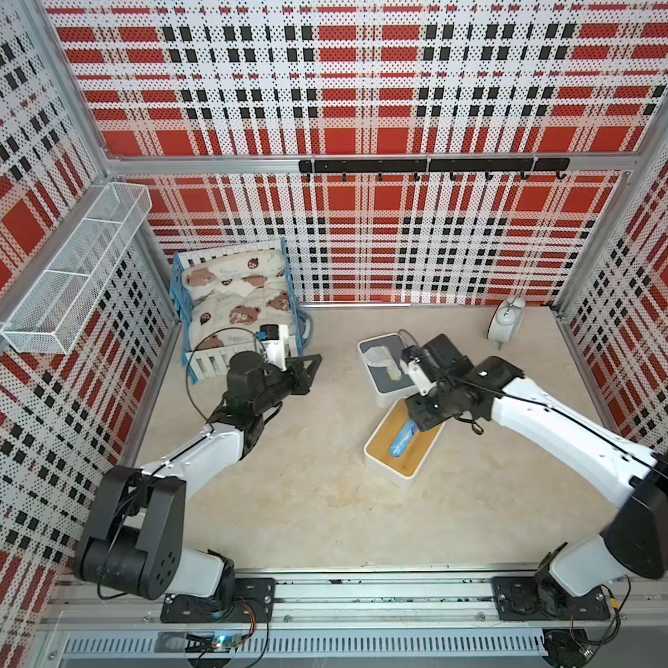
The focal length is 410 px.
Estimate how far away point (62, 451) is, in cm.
79.6
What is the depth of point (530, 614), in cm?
72.8
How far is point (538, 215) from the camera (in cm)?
104.9
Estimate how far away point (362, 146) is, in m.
0.905
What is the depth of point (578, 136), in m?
0.889
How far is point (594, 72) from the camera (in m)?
0.795
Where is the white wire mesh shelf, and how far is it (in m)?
(50, 322), 0.694 m
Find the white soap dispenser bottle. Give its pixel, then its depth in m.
(506, 320), 1.047 m
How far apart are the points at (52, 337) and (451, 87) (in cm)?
84.8
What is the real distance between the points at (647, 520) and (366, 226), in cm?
87.8
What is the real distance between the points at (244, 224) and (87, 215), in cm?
36.9
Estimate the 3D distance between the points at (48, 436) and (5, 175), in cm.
45.8
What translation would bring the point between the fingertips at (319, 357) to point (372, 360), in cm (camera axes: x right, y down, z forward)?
12.0, 1.1, 15.0
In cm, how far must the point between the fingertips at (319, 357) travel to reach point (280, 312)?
29.7
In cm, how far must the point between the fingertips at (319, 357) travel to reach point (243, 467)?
30.9
